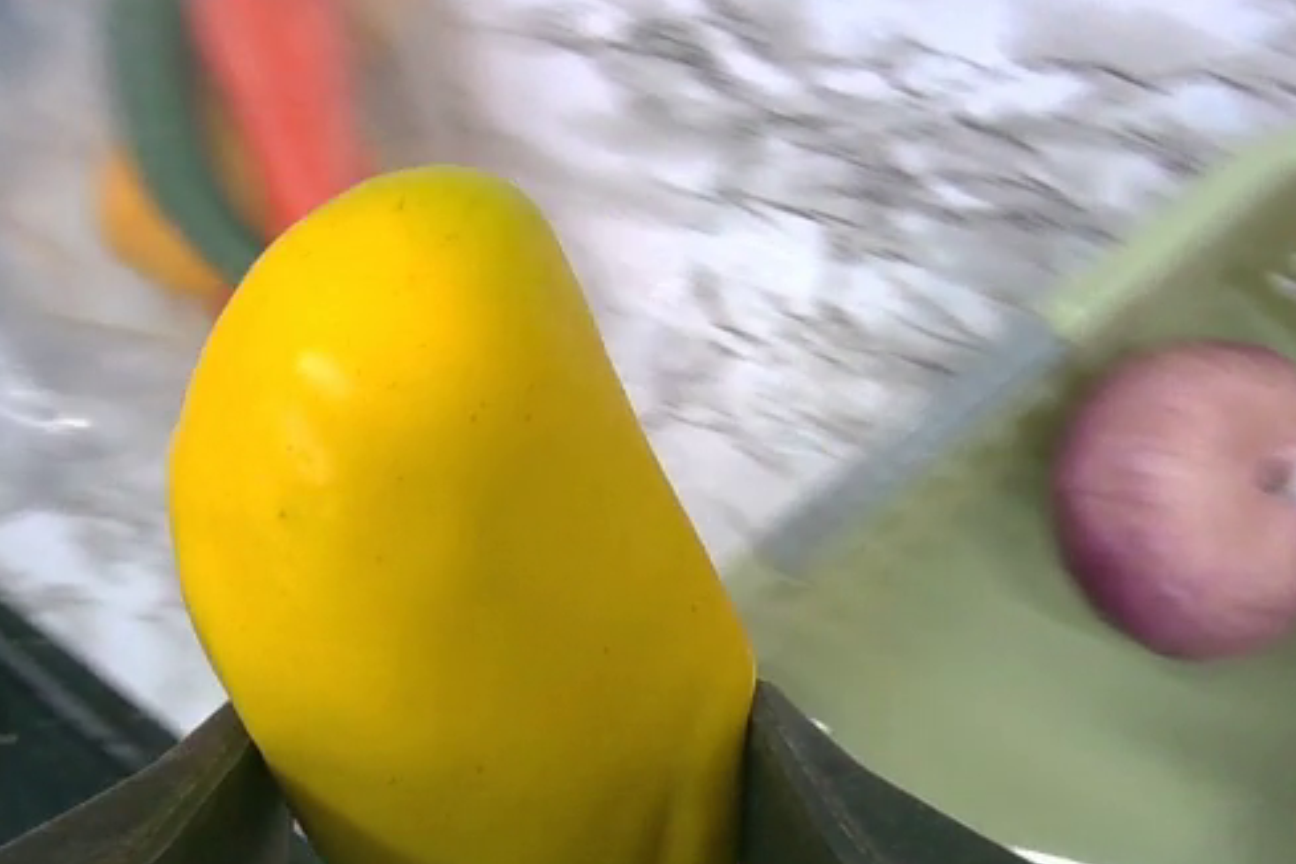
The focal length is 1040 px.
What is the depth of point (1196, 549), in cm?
22.9
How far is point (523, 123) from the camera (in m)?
0.353
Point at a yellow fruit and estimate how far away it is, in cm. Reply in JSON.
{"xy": [465, 618], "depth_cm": 10.3}
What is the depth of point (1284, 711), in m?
0.276
